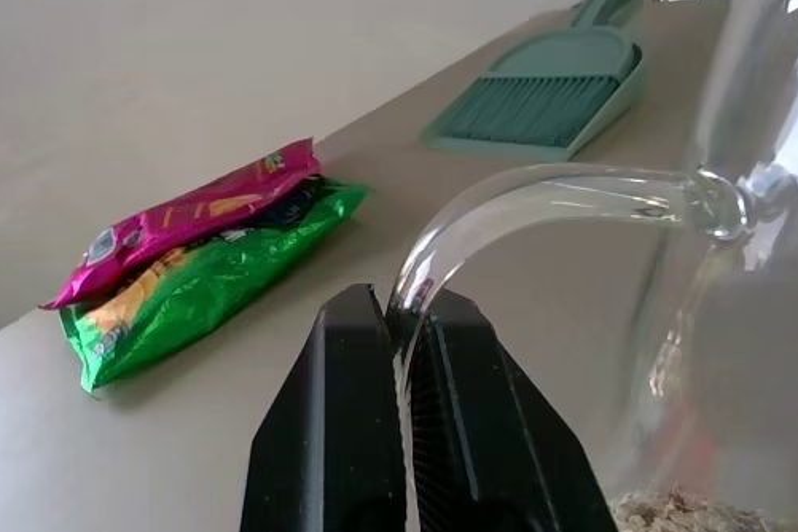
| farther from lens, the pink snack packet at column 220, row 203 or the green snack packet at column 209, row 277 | The pink snack packet |
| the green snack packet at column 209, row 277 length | 18.8 cm |
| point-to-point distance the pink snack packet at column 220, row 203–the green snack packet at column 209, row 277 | 8.2 cm |
